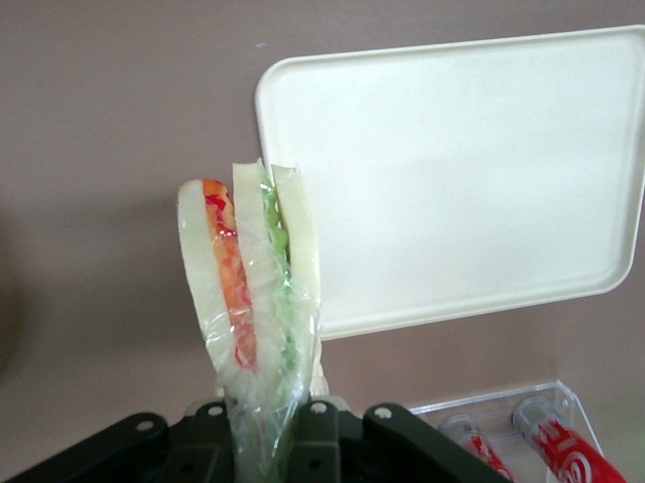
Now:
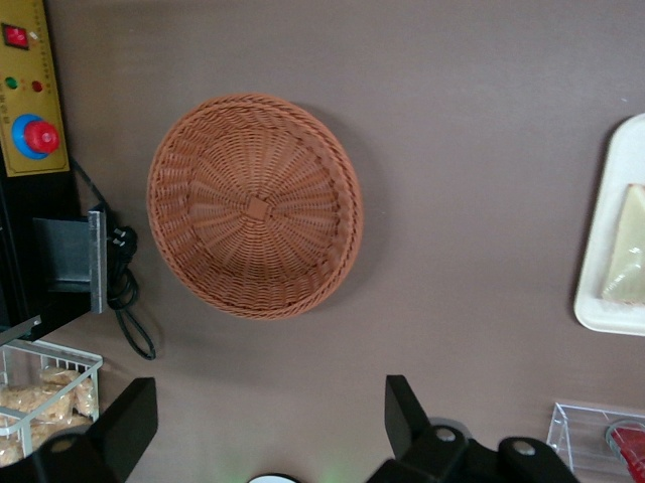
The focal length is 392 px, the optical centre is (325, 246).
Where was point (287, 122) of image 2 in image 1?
out of view
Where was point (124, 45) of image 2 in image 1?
out of view
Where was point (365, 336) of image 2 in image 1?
[42, 429]
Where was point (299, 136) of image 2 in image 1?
out of view
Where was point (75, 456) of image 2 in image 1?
on the gripper
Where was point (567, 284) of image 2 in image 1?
hidden
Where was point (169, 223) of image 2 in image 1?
out of view
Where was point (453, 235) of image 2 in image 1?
[106, 269]
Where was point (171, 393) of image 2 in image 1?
out of view
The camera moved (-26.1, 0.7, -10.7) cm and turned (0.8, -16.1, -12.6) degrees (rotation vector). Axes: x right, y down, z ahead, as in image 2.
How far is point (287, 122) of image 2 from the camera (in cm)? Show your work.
Match in image 1: out of view, so can't triangulate
Depth by eye ≈ 47.5 cm
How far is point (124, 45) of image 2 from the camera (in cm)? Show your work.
Match in image 1: out of view, so can't triangulate
Depth by eye ≈ 52.7 cm
